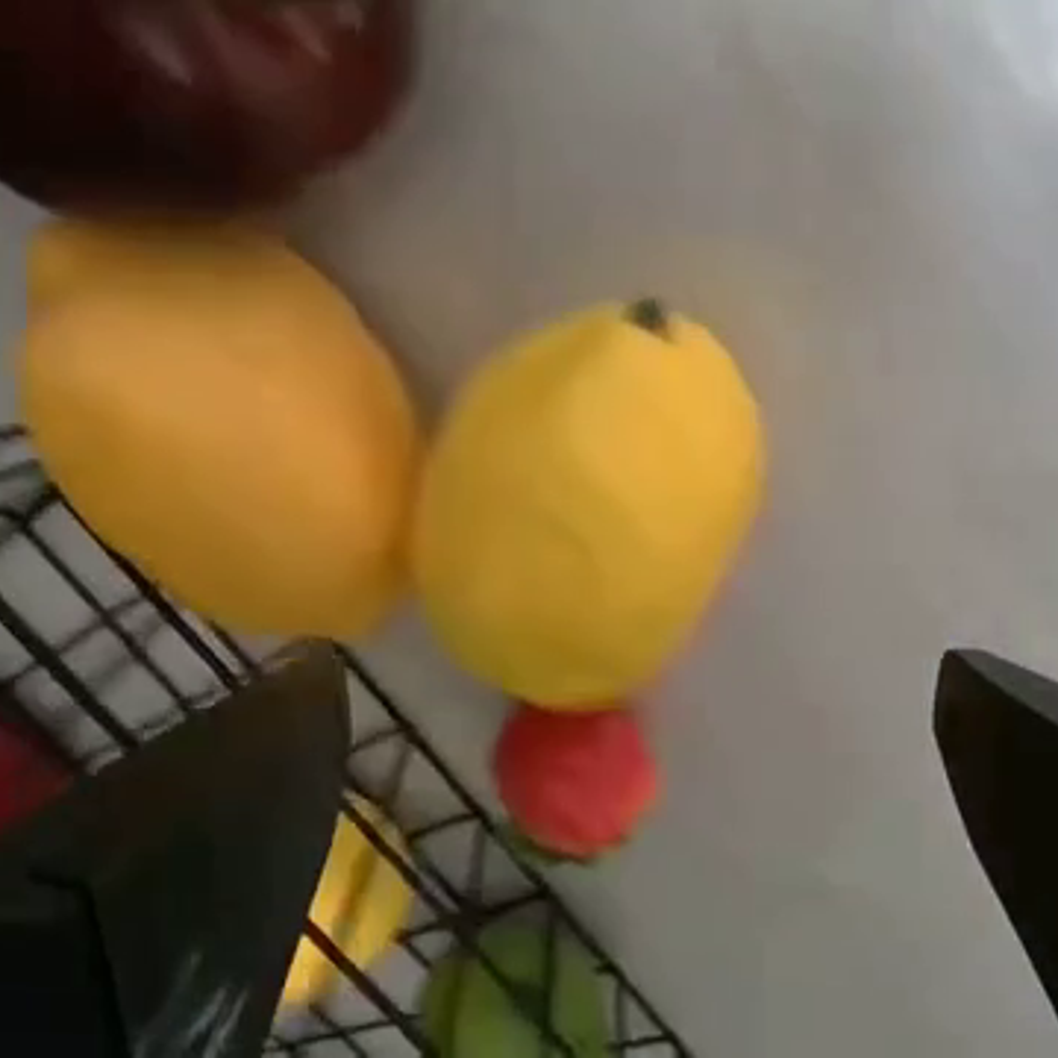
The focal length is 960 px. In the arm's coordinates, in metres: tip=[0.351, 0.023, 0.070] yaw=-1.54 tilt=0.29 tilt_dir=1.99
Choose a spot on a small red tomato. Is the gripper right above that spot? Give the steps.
Small red tomato: at (574, 765)
Where the gripper would land: (691, 573)
Offset right in the image ≈ -0.022 m
Offset up in the image ≈ -0.054 m
Image right, in the arm's axes = (cos(yaw), sin(yaw)) = (cos(-1.54), sin(-1.54)) = (0.031, -1.000)
Image up, in the arm's axes = (-sin(yaw), cos(yaw)) = (1.000, 0.031)
Move = offset right × image right + offset up × image up = -0.022 × (0.031, -1.000) + (-0.054) × (1.000, 0.031) = (-0.055, 0.020) m
New position = tip + move = (0.351, 0.023) + (-0.055, 0.020) = (0.296, 0.043) m
Distance to move = √((-0.055)² + 0.020²) = 0.059 m
Lined up (within 0.02 m)? 0.059 ≥ 0.02, so no
